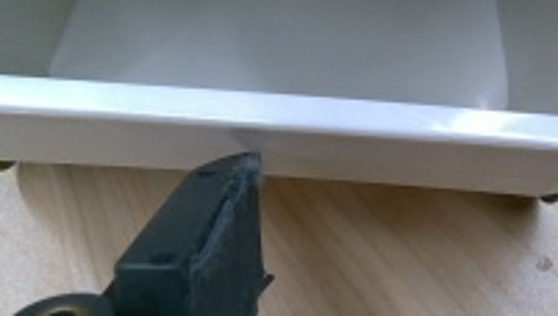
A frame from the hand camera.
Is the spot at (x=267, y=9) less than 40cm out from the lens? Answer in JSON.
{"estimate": true}
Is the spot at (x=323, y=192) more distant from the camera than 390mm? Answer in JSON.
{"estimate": false}
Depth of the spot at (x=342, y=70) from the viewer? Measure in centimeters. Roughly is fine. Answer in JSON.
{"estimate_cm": 18}
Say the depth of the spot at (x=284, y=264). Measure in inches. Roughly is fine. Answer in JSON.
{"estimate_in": 6}
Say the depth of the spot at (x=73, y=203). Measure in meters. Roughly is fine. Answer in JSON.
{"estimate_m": 0.17}
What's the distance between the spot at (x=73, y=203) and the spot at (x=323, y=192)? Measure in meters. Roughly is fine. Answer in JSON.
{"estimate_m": 0.06}
